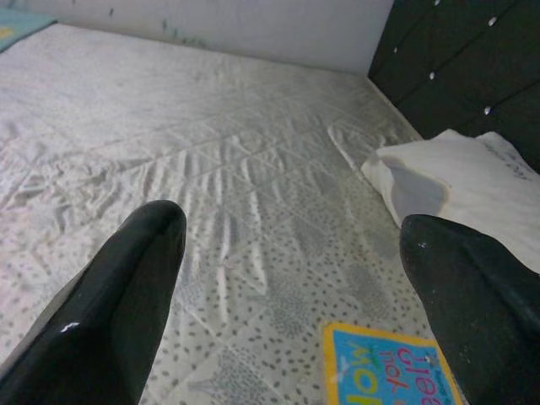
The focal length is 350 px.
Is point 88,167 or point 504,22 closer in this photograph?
point 88,167

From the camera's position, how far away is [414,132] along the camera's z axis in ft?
3.545

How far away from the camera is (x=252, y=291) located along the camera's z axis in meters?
0.503

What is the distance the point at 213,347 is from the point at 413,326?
303 millimetres

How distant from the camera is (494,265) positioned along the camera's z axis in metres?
0.069

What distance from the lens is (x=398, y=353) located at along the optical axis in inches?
18.59

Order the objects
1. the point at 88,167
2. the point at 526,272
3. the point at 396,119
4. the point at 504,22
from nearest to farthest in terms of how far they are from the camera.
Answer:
the point at 526,272 < the point at 88,167 < the point at 504,22 < the point at 396,119

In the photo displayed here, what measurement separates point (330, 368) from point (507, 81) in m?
0.771

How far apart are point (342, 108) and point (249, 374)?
0.911 m

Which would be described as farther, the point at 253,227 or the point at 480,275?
the point at 253,227

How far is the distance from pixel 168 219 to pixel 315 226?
56.8 cm

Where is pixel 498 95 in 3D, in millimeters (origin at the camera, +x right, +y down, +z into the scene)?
(536, -254, 820)

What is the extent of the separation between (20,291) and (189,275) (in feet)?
0.683

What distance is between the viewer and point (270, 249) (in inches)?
22.61

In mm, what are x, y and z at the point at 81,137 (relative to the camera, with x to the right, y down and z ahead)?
(-399, -134, 708)

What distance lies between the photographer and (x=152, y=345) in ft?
0.261

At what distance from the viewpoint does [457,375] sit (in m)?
0.077

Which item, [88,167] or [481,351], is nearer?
[481,351]

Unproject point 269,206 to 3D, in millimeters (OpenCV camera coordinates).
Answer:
(-8, 9, 661)

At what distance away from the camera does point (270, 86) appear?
1.142 meters

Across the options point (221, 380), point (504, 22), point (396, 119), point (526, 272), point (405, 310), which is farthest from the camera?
point (396, 119)

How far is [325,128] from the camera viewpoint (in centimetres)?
98.1

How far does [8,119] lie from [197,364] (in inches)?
25.82
